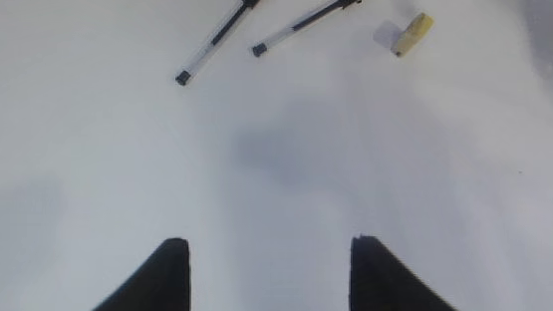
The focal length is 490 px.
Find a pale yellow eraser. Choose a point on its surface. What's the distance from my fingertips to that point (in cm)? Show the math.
Where the fingertips would meet: pixel (272, 272), depth ≈ 12.0 cm
Pale yellow eraser: pixel (419, 27), depth ≈ 36.3 cm
Ahead = object depth - fingertip depth = 36.3 - 12.0 = 24.3 cm
Right of the fingertips ≈ 11.3 cm
Down from the fingertips ≈ -11.7 cm
Total distance = √(ahead² + right² + down²) = √(24.3² + 11.3² + (-11.7)²) = 29.2 cm
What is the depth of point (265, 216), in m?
0.346
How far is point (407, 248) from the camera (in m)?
0.355
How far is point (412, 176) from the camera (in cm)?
36.9
